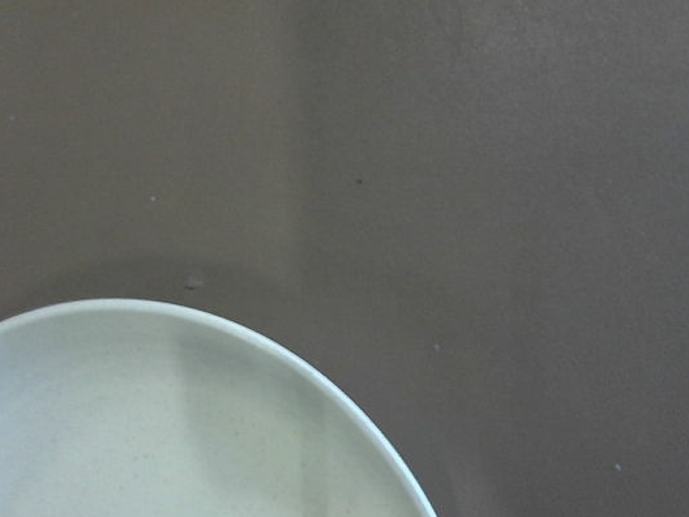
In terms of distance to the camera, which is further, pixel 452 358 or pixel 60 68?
pixel 60 68

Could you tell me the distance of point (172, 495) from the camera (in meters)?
0.19

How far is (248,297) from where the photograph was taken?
0.19m

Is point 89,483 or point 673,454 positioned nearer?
point 673,454

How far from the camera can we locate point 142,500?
0.623ft

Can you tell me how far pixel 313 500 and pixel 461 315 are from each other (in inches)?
2.75

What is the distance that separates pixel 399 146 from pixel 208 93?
6.4 cm

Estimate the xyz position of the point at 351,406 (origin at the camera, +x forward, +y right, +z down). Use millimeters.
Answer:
(177, 2, 44)

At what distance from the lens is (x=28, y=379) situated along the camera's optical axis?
0.631ft

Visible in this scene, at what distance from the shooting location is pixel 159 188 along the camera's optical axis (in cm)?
19.6

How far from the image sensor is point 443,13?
0.585 ft

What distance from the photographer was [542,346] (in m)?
0.17

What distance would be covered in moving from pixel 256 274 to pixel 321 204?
30mm

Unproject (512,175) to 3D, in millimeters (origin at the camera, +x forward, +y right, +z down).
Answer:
(171, 48, -24)

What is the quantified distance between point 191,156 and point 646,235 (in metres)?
0.14

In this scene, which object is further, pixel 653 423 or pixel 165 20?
pixel 165 20

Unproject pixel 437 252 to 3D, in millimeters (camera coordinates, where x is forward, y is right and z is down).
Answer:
(175, 27, -2)

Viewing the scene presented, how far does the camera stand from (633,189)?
16.4cm

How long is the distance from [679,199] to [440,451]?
9.7 centimetres

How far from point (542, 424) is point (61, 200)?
0.17m

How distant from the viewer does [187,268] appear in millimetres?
193
